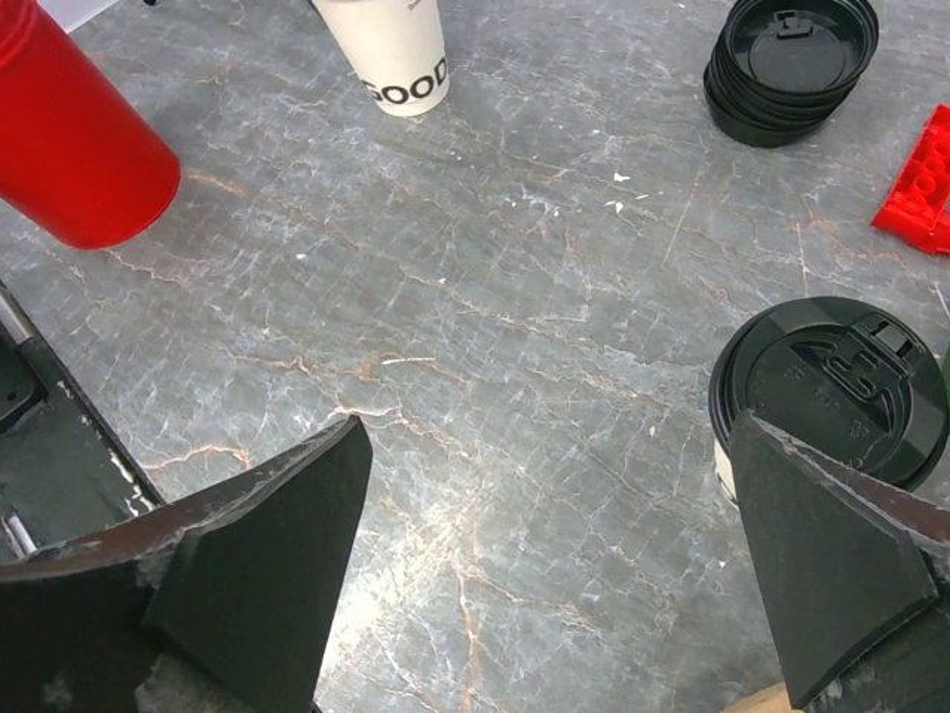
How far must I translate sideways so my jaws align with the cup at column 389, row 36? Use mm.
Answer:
left by 107 millimeters
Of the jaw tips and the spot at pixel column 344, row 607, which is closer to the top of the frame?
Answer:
the jaw tips
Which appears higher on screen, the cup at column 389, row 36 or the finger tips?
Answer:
the cup at column 389, row 36
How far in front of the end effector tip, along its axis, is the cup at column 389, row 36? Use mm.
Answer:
347 millimeters
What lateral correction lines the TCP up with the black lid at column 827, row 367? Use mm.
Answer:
right by 108 millimeters
